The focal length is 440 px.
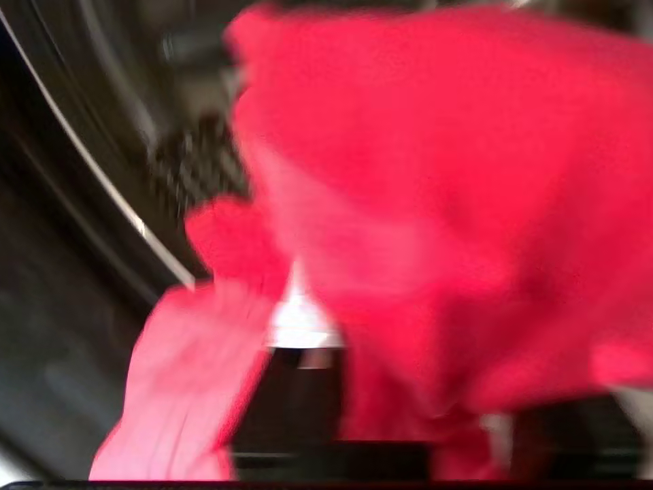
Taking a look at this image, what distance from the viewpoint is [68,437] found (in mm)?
179

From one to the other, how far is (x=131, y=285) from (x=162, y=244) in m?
0.023

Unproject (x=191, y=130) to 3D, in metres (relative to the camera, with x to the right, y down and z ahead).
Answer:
(-0.063, -0.054, 0.215)

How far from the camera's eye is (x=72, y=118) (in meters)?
0.195

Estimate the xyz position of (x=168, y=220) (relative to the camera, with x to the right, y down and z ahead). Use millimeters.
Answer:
(-74, -11, 215)

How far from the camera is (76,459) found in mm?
180

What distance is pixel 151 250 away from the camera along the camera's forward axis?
211 millimetres

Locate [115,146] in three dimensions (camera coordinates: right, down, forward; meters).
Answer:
(-0.093, -0.044, 0.205)

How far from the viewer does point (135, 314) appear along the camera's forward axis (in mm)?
200

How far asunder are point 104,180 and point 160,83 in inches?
2.01

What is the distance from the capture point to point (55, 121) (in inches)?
7.54

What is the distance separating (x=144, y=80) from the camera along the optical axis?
0.207 m

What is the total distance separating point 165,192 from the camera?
21.5 centimetres

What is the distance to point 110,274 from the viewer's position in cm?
19.9
